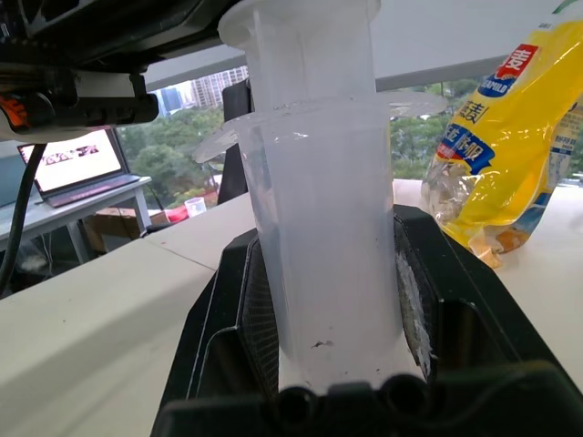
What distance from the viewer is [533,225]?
1.067 ft

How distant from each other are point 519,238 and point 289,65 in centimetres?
33.7

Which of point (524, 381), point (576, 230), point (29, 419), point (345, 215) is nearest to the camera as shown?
point (524, 381)

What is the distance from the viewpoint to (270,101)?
0.265 ft

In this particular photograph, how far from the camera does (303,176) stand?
2.99 inches

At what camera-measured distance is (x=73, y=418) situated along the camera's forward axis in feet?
0.842

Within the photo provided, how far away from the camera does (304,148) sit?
7.4 cm

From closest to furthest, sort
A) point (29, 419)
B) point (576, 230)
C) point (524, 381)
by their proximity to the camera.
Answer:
1. point (524, 381)
2. point (29, 419)
3. point (576, 230)

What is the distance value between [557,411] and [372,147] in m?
0.054

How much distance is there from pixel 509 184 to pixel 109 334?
0.399m

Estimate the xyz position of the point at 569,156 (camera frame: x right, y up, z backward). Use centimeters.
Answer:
(24.8, 5.4, -31.0)

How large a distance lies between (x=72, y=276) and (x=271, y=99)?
1.709ft

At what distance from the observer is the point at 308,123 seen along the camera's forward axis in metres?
0.073

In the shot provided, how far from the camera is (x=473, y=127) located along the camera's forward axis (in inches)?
13.51

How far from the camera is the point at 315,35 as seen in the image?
0.074 m

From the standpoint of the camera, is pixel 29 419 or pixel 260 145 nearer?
pixel 260 145

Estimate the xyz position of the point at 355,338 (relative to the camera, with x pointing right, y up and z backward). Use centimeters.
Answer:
(1.6, -2.8, -8.3)

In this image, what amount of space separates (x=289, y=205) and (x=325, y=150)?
1.4cm

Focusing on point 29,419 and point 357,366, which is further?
point 29,419

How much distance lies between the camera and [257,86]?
0.277 feet

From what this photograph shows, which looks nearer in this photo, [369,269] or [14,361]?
[369,269]

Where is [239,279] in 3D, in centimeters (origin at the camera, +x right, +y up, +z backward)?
(-1.0, -1.2, -7.3)
